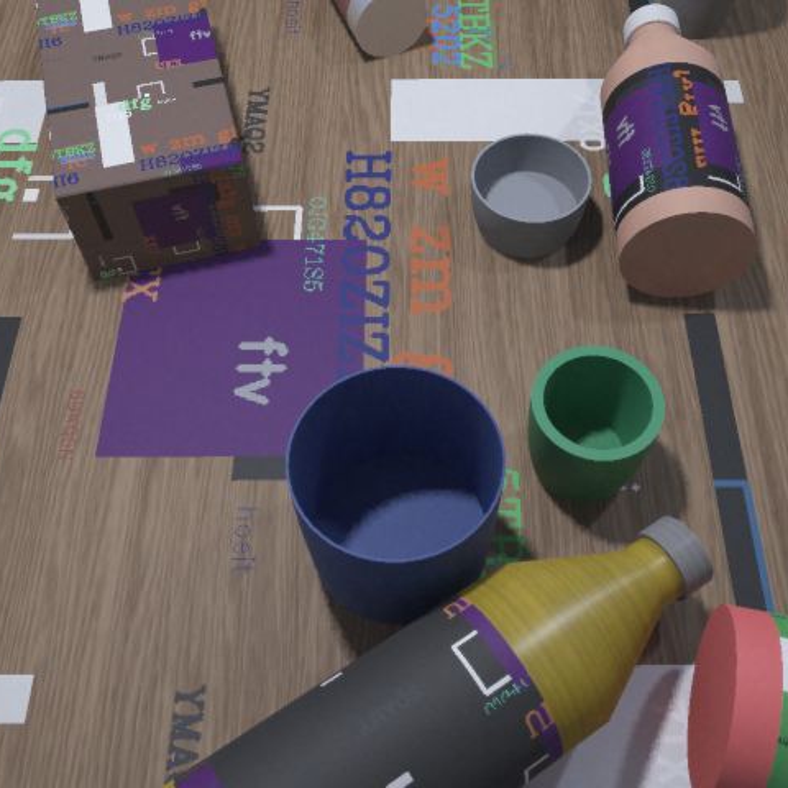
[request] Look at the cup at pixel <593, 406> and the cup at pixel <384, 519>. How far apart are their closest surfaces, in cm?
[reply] 2.3 cm
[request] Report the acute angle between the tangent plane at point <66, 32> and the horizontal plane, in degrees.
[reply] 0 deg
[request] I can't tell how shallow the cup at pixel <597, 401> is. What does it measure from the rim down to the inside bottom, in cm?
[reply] 4.5 cm
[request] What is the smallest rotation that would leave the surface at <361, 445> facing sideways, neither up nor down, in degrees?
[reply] 2 deg
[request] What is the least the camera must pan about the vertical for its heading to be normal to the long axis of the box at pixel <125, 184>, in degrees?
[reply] 76 deg
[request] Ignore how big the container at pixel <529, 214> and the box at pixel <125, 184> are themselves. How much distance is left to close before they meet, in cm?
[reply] 10.8 cm
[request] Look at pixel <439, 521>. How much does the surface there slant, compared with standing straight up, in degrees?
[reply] 90 deg
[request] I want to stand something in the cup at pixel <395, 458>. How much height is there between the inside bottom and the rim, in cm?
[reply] 7.0 cm
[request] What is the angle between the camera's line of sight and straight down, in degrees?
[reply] 31 deg
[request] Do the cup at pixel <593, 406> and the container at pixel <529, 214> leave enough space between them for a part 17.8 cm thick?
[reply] no
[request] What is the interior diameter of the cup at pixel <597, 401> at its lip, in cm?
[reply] 4.4 cm
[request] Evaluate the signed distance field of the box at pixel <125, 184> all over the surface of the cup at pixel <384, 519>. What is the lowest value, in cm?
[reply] 13.6 cm
